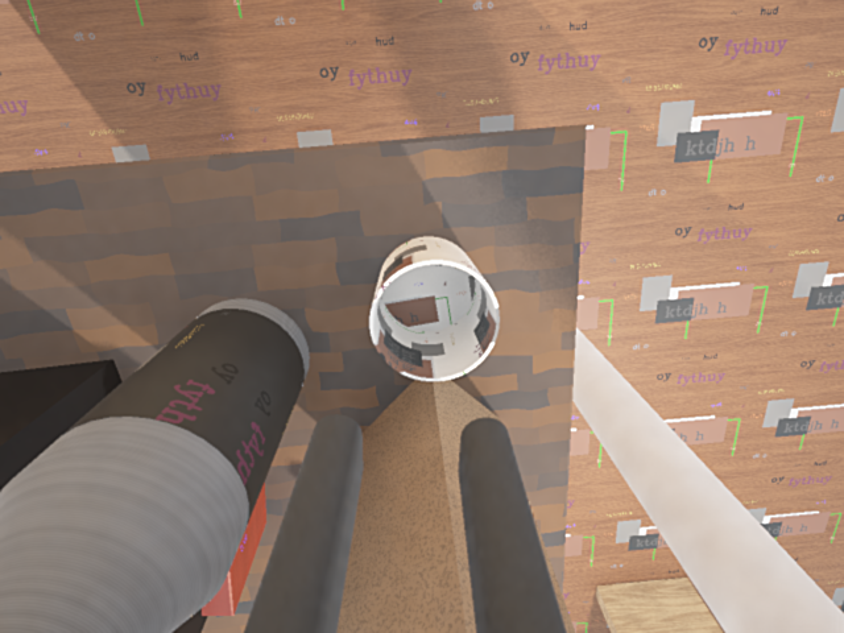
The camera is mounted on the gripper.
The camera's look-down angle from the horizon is 69 degrees.
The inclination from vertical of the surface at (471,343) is 1 degree.
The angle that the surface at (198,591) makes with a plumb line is 28 degrees.
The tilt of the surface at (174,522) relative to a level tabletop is 62 degrees.
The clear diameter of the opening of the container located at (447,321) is 51 mm.
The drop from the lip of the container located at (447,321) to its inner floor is 50 mm.
